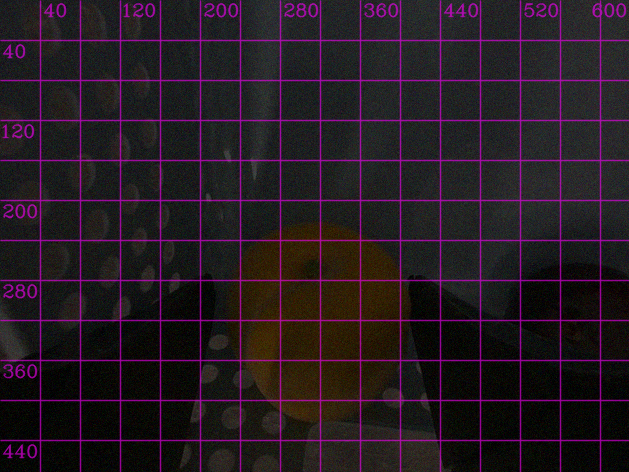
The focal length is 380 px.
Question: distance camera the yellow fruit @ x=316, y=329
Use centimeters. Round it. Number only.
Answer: 11

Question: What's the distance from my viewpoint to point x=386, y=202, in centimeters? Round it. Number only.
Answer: 14

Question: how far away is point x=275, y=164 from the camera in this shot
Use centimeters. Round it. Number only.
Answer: 14

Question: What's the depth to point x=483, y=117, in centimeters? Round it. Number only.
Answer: 12

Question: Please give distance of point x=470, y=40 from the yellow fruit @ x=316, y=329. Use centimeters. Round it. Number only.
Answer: 10

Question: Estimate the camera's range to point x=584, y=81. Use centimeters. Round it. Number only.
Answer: 12

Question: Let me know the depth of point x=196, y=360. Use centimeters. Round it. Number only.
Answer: 12

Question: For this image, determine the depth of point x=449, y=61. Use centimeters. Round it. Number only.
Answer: 12

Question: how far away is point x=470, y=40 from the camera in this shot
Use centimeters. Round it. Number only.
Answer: 11

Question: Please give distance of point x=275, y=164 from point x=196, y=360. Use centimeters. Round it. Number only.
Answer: 7

